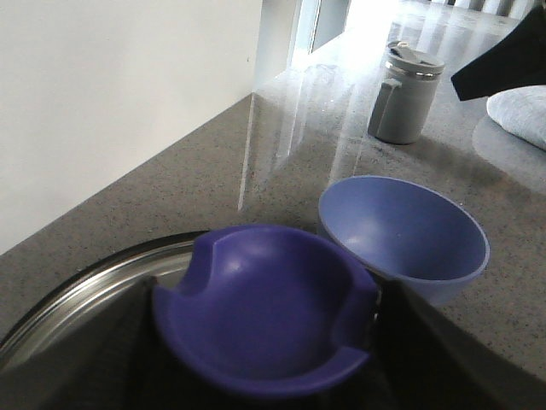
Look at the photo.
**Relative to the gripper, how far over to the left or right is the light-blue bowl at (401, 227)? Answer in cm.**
13.9 right

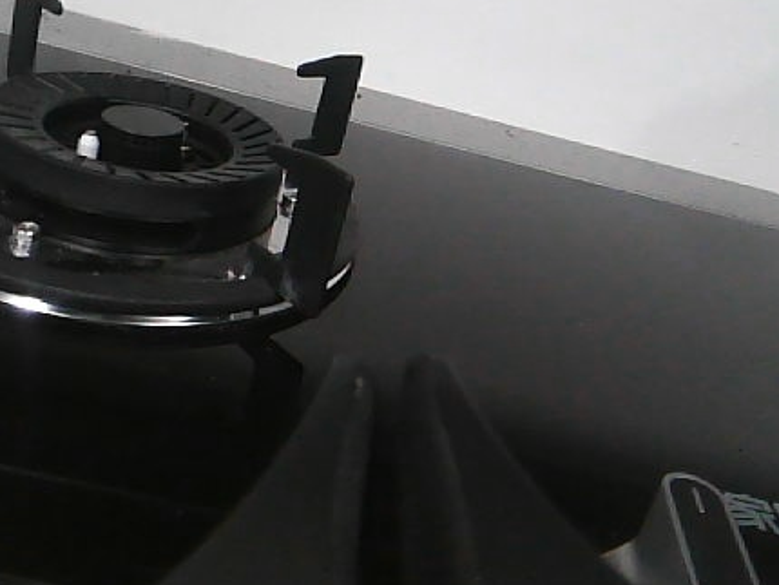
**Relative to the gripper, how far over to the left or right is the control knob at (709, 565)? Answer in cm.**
6.5 right

